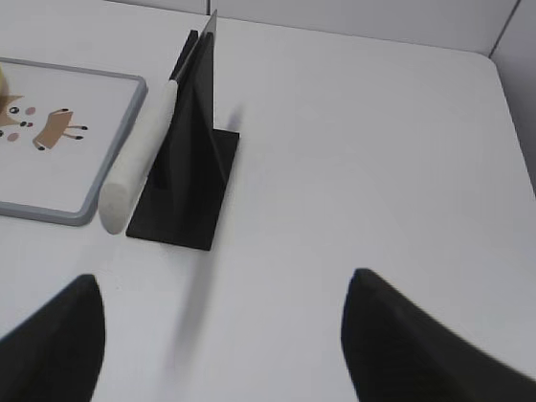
<question>Does the handle stretch wider than 1 centimeter?</question>
<answer>yes</answer>
<question>For this photo, is the stand or the handle closer to the camera?</question>
<answer>handle</answer>
